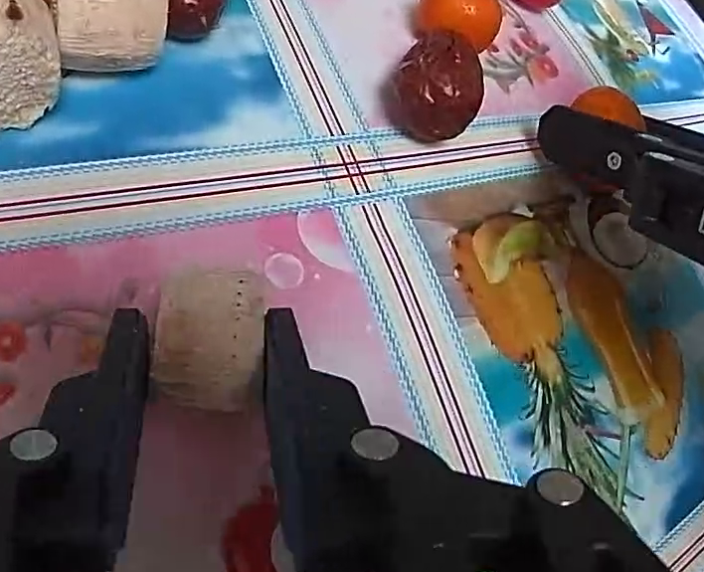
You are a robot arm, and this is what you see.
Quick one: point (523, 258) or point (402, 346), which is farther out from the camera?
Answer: Point (523, 258).
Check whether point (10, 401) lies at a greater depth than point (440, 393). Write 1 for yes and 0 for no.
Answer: 0
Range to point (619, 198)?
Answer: About 21.9 cm.
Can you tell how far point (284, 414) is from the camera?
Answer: About 8.9 cm.
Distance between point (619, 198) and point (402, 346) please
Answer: About 12.0 cm.
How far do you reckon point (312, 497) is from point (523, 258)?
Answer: About 12.8 cm.
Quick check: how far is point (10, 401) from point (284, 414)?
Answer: About 6.4 cm.
